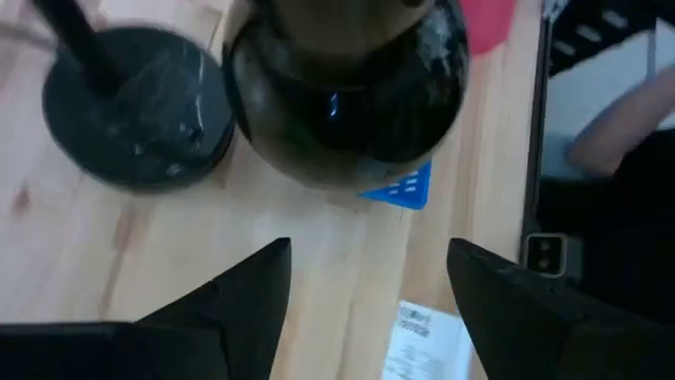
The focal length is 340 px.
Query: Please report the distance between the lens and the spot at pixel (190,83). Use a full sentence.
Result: The spot at pixel (190,83) appears at a camera distance of 10.0 inches.
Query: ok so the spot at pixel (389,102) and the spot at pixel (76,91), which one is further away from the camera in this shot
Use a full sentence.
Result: Comparing the spot at pixel (76,91) and the spot at pixel (389,102), the more distant object is the spot at pixel (76,91).
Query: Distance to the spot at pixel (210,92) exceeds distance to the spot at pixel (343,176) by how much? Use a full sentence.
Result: Subtracting the depth of the spot at pixel (343,176) from that of the spot at pixel (210,92) gives 3.2 inches.
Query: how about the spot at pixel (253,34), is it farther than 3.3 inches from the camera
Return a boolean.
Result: True
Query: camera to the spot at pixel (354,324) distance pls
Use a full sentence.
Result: In this image, the depth of the spot at pixel (354,324) is roughly 11.9 inches.
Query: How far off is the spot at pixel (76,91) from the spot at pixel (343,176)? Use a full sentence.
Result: Taking depth into account, the spot at pixel (343,176) and the spot at pixel (76,91) are 8.0 inches apart.
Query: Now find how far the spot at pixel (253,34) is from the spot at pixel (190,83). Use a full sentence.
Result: The 3D distance between the spot at pixel (190,83) and the spot at pixel (253,34) comes to 5.8 inches.
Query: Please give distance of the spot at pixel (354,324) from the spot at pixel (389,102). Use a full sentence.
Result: As the crow flies, the spot at pixel (354,324) to the spot at pixel (389,102) is 8.7 inches.
